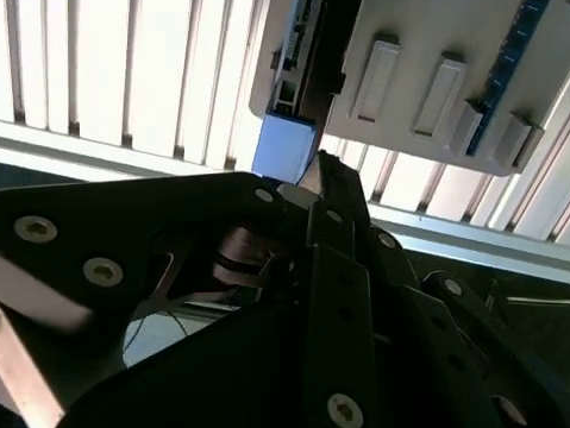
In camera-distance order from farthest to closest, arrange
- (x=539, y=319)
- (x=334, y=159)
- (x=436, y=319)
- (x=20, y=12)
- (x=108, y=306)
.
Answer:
1. (x=539, y=319)
2. (x=20, y=12)
3. (x=334, y=159)
4. (x=436, y=319)
5. (x=108, y=306)

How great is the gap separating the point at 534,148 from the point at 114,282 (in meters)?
0.320

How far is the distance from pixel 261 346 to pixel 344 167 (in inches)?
3.71

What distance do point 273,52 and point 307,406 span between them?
0.940 feet

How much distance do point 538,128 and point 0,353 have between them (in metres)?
0.331

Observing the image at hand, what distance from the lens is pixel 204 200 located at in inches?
4.05

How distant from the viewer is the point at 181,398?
0.064m

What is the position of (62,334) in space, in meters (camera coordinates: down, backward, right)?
(0.018, -0.072, -0.034)

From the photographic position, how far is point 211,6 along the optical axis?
12.19 inches

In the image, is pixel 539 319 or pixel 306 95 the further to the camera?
pixel 539 319

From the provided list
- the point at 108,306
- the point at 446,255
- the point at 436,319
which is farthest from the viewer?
the point at 446,255

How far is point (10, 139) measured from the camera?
367mm

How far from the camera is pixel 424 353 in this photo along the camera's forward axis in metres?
0.084

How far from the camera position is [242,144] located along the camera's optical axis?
36.0 centimetres

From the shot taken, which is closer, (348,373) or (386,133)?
(348,373)

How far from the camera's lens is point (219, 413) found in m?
0.064

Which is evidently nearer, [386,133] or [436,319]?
[436,319]

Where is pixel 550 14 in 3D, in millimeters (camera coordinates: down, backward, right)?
(-127, -295, 170)

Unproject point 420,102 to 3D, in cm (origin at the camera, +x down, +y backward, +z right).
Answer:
(-7.7, -32.6, 9.5)

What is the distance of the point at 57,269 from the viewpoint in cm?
7.1

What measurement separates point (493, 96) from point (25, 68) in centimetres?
32.2

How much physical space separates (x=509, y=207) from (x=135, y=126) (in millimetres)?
302

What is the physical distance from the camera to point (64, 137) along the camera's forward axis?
0.361 metres
